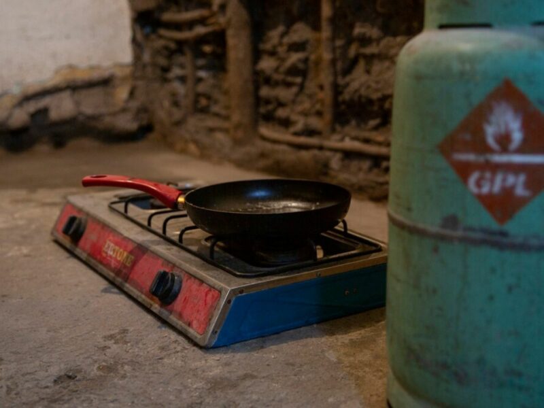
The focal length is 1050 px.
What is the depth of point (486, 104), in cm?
109.5
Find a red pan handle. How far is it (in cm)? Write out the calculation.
Pixel: (139, 185)
Edges: (83, 177), (181, 197)
Size in pixels = √((181 − 83)² + (197 − 177)²) = 100 px
Physical size ≈ 14.9 cm
Depth = focal length × physical size ÷ size in pixels = 1050 × 14.9 ÷ 100 = 156.4 cm
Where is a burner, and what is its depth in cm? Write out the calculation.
Pixel: (221, 270)
Edges: (55, 237), (384, 300)
Size in pixels = √((384 − 55)² + (300 − 237)²) = 335 px
Physical size ≈ 47.0 cm
Depth = focal length × physical size ÷ size in pixels = 1050 × 47.0 ÷ 335 = 147.3 cm
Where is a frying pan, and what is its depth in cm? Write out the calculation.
Pixel: (249, 205)
Edges: (81, 183), (345, 213)
Size in pixels = √((345 − 81)² + (213 − 183)²) = 266 px
Physical size ≈ 39.1 cm
Depth = focal length × physical size ÷ size in pixels = 1050 × 39.1 ÷ 266 = 154.3 cm
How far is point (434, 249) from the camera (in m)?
1.143
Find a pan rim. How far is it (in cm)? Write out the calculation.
Pixel: (271, 214)
Edges: (185, 199), (350, 195)
Size in pixels = √((350 − 185)² + (199 − 195)²) = 165 px
Physical size ≈ 23.1 cm
Depth = focal length × physical size ÷ size in pixels = 1050 × 23.1 ÷ 165 = 147.0 cm
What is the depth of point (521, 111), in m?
1.089
